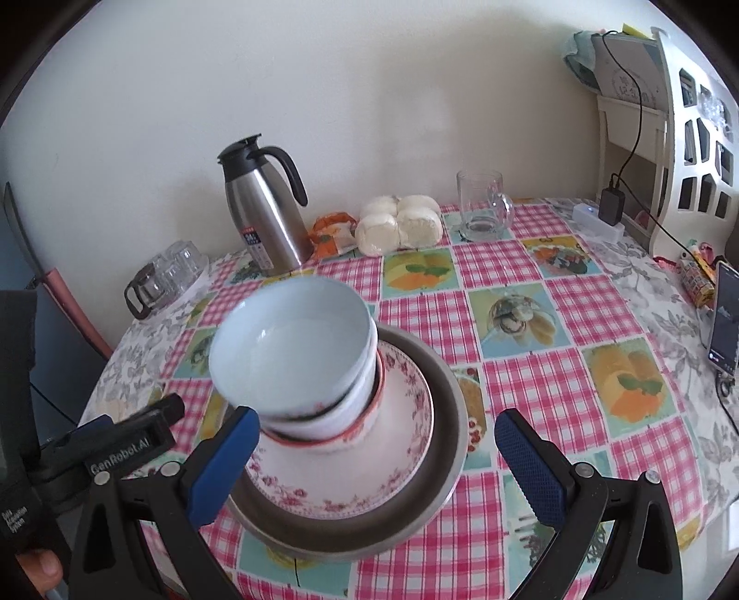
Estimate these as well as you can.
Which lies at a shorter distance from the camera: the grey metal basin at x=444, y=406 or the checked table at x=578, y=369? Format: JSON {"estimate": "grey metal basin"}
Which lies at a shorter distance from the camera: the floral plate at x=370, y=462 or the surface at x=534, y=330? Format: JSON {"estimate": "floral plate at x=370, y=462"}
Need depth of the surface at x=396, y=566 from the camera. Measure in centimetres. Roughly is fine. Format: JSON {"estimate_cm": 17}
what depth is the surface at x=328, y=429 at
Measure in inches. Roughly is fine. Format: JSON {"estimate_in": 7}
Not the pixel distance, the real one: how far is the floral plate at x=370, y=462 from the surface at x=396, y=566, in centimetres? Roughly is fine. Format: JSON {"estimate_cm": 10}
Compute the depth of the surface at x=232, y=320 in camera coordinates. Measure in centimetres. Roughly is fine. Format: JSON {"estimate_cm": 19}
